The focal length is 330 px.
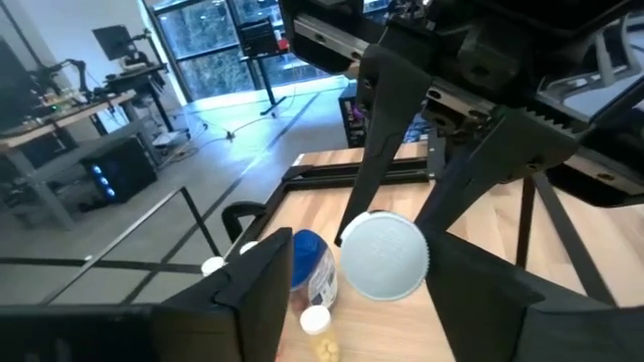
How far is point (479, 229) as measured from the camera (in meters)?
0.49

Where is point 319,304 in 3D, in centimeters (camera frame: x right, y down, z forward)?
(-0.6, 12.7, 34.5)

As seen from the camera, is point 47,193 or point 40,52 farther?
point 40,52

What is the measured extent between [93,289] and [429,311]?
2.37 m

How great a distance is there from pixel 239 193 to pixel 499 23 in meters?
2.70

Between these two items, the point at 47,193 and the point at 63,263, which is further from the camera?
the point at 47,193

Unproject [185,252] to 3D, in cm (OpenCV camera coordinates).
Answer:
(-91.9, 45.4, 213.8)

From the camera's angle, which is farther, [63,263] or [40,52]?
[40,52]

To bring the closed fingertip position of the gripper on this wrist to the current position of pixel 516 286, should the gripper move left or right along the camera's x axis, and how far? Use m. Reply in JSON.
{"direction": "right", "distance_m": 0.028}

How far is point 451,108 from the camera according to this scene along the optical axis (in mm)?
146

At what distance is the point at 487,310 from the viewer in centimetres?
6.7

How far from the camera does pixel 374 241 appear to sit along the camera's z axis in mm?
97

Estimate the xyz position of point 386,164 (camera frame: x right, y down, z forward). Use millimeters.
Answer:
(25, -8, 132)

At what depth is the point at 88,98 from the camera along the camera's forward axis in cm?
336.1

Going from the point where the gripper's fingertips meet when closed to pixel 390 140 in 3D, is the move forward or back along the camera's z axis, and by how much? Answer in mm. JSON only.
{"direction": "forward", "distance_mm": 22}

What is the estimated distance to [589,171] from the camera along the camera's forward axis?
140 millimetres

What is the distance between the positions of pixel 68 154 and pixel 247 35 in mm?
2443

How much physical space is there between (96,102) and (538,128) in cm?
406.1

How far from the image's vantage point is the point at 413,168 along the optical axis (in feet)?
2.18

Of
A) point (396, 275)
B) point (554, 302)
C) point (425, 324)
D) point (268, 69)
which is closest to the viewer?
point (554, 302)

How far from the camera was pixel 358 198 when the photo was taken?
134 mm

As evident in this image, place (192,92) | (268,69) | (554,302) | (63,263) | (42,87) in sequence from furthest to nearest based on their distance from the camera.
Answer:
1. (192,92)
2. (268,69)
3. (42,87)
4. (63,263)
5. (554,302)

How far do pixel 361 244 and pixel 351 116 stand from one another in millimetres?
2712

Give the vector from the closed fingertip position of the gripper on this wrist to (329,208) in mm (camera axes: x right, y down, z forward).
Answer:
(-2, 29, 528)

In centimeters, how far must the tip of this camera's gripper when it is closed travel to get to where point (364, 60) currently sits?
7.3

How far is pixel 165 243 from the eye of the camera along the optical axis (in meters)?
2.30

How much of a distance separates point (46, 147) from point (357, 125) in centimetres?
284.8
